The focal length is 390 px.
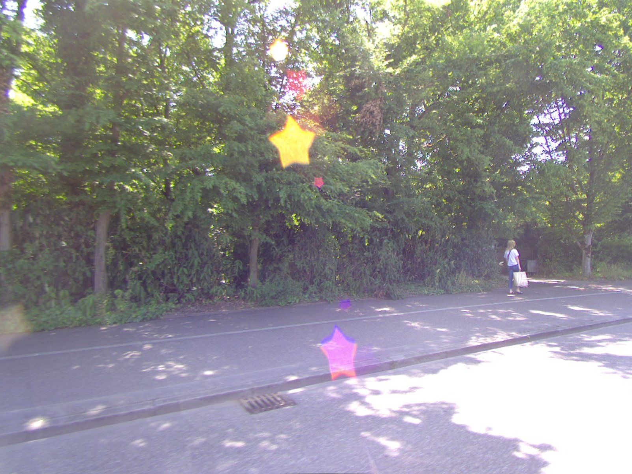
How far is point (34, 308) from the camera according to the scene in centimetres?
823

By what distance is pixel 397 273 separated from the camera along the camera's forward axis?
39.1 feet

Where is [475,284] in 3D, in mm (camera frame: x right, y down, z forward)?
(5151, 1479, 12329)

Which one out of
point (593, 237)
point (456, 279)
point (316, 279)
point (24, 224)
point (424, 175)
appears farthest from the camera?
point (593, 237)

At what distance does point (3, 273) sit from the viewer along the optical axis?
7.94 metres

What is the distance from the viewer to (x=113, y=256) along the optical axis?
30.8 ft

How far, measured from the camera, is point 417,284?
1190 cm

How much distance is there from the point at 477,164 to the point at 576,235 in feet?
40.0

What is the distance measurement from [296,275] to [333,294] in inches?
50.7

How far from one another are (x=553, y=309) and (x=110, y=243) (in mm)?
10445

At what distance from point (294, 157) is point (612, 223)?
64.8 ft

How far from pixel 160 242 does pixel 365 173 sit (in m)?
5.13

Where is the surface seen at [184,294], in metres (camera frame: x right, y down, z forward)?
(-3.03, 1.26, 9.08)

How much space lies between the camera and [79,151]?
352 inches

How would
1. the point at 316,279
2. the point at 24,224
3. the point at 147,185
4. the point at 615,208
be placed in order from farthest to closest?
1. the point at 615,208
2. the point at 316,279
3. the point at 24,224
4. the point at 147,185

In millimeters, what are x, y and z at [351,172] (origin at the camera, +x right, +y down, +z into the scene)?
(786, -1370, 8603)

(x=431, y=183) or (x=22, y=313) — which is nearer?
(x=22, y=313)

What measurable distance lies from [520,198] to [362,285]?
6.93 m

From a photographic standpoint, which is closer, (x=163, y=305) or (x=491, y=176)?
(x=163, y=305)

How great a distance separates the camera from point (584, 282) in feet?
47.6

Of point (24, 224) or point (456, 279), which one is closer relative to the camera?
point (24, 224)

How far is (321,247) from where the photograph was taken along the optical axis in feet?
35.0

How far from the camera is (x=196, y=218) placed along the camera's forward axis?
326 inches
